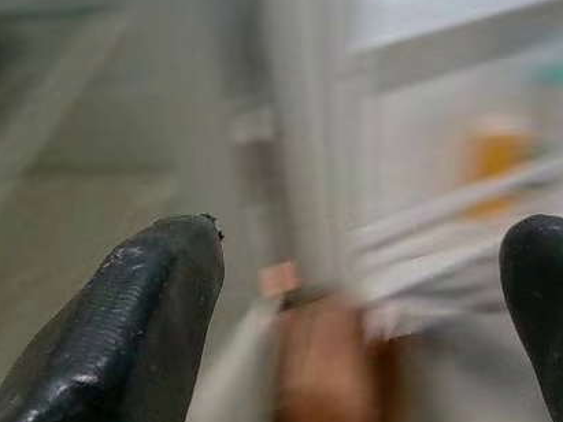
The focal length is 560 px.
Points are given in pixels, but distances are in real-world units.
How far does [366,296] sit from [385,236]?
0.424 ft

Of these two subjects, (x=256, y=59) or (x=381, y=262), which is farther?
(x=381, y=262)

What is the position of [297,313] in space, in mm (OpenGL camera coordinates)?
(28, -160, -867)

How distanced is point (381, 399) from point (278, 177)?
41.9cm

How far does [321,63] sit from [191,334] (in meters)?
0.497

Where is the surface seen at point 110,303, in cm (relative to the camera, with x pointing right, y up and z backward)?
(-2.0, -1.1, -6.8)

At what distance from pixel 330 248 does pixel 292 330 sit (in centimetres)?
17.0

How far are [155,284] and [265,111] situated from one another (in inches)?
21.54

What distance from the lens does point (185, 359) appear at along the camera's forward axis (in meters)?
0.083

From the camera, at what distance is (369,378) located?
79.7cm

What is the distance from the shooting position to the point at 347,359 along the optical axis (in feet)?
2.654

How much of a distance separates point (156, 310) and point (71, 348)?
11 mm

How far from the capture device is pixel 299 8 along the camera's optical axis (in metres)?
0.521

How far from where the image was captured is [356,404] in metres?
0.801

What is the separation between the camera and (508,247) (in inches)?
3.91

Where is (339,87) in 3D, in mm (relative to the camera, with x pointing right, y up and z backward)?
(60, 127, -560)

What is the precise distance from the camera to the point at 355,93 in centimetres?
56.1

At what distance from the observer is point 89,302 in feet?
0.224

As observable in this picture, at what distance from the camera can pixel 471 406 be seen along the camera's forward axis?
916 millimetres
